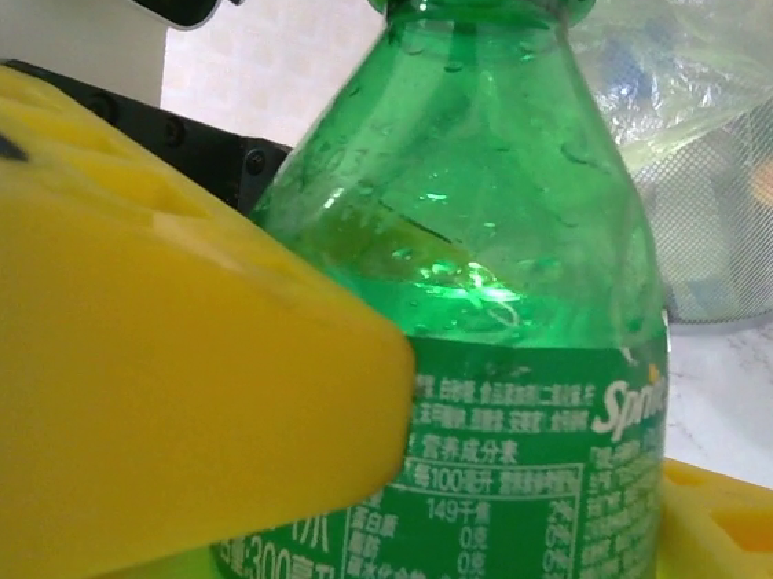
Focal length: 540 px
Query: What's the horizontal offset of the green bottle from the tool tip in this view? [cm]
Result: right: 0.4
